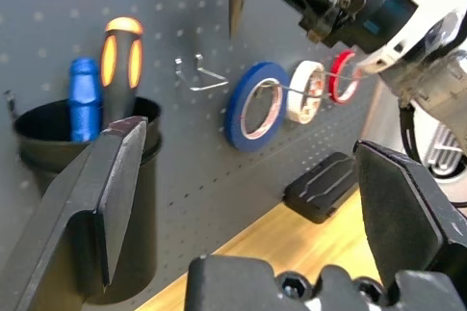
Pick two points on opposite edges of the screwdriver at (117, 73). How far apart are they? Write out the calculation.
Actual size: about 2.5 cm
Edges: (100, 73), (141, 73)
Apparent size = 141 - 100 = 41 px
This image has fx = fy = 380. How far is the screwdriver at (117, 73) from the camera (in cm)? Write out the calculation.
Depth = focal length * actual size / apparent size = 380 * 2.5 / 41 = 23.2 cm
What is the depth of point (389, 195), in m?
0.099
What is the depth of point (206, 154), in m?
0.423
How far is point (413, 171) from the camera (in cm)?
9.6
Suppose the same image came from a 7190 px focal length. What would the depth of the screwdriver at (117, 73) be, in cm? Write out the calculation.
Depth = focal length * actual size / apparent size = 7190 * 2.5 / 41 = 438.4 cm
